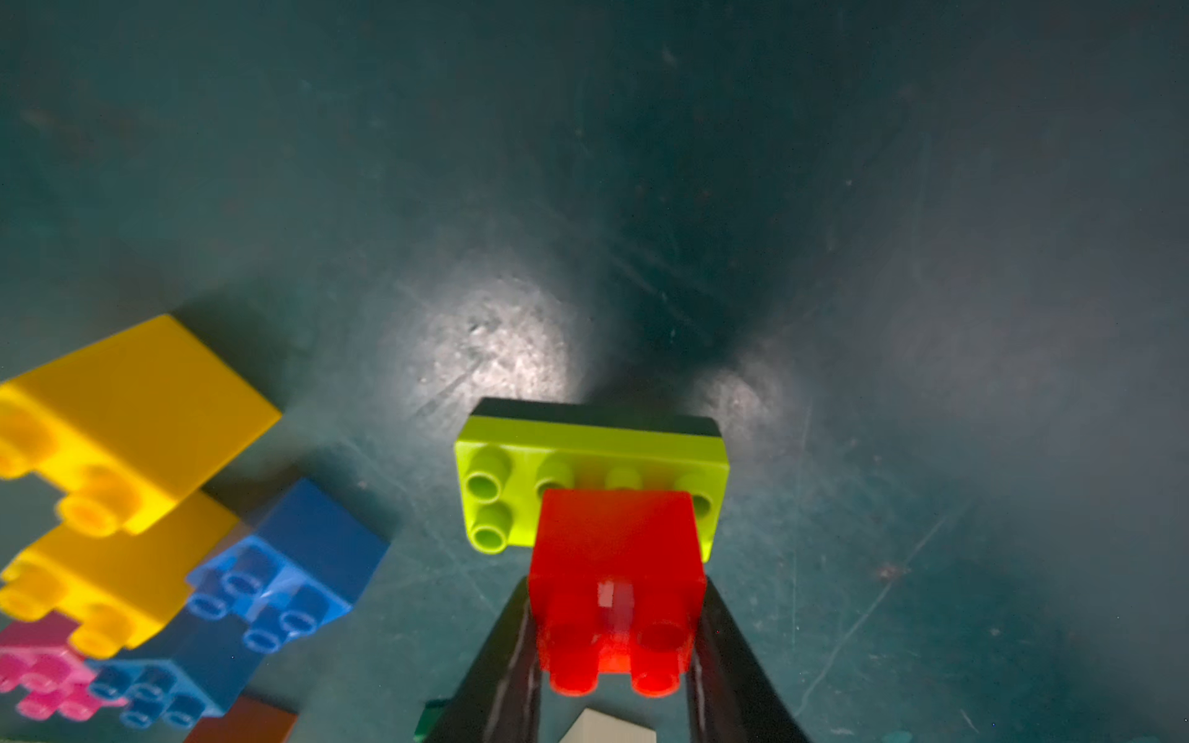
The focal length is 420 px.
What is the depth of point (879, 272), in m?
0.086
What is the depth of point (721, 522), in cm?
11.9
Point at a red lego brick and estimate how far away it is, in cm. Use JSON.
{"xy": [617, 576], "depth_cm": 6.8}
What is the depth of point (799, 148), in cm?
7.6
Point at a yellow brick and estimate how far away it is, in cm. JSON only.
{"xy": [134, 416], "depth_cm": 8.4}
